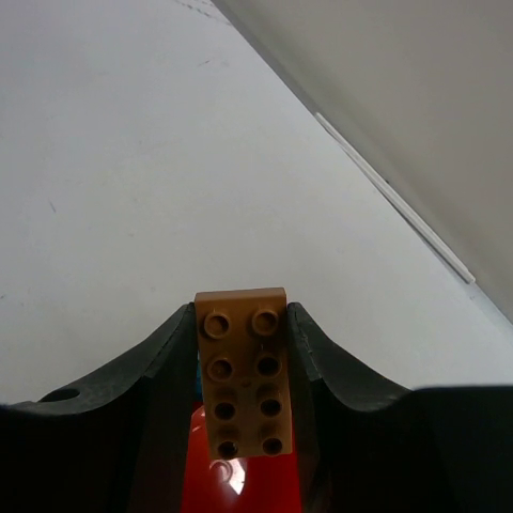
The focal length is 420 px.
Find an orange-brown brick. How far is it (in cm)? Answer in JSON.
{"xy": [241, 323], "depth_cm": 14.4}
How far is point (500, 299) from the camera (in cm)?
39.5
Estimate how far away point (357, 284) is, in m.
0.36
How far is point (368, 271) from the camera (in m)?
0.37
